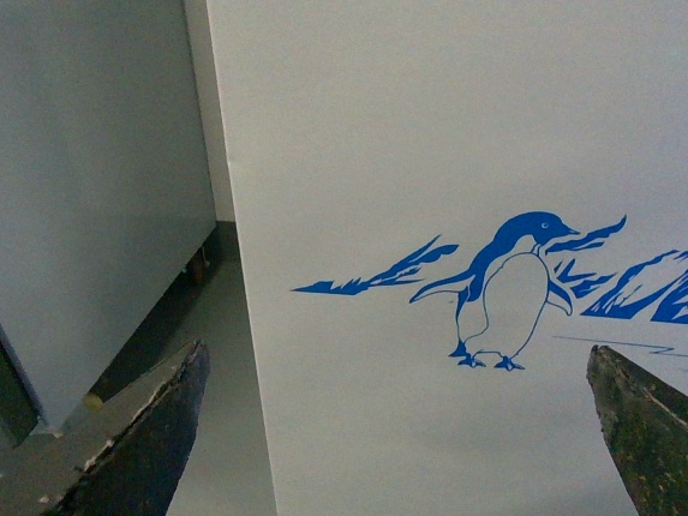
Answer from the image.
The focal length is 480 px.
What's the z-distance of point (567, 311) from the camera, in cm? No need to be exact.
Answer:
The depth is 33 centimeters.
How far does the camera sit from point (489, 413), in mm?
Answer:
Point (489, 413) sits about 390 millimeters away.
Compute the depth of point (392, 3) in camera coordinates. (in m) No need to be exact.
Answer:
Close to 0.24 meters.
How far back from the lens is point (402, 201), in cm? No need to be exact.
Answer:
Approximately 30 centimeters.
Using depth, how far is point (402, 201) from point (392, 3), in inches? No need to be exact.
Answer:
Roughly 4 inches.
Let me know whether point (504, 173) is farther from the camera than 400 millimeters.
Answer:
no
